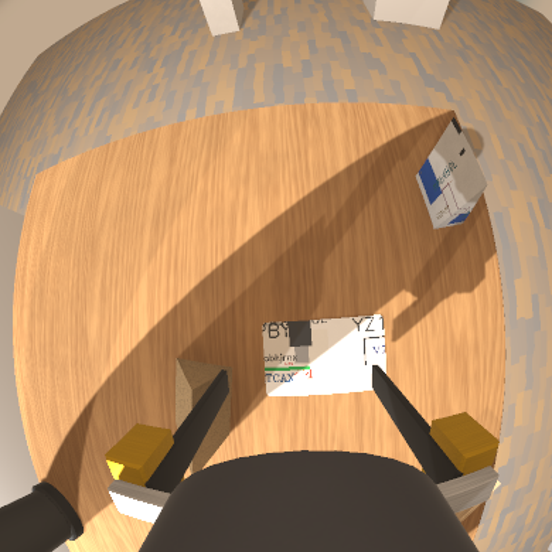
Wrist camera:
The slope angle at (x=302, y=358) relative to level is 0 degrees.
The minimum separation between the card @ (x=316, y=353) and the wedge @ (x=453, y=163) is 8.1 cm.
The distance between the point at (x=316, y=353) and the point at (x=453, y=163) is 15.7 cm.
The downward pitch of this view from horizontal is 78 degrees.
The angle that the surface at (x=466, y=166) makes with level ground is 90 degrees.
